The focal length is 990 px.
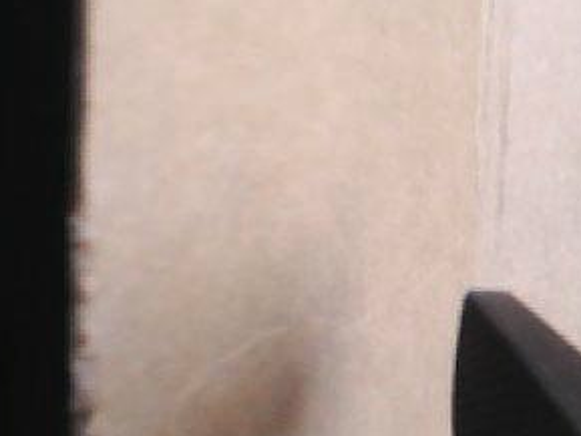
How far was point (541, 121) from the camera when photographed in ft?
0.63

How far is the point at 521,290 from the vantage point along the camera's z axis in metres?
0.20

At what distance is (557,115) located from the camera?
7.61 inches

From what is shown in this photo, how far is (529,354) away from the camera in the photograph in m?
0.10

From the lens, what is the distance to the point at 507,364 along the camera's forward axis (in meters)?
0.10

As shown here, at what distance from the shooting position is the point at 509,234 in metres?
0.20

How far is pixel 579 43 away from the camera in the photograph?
0.19 meters

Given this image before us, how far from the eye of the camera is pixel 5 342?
0.385ft
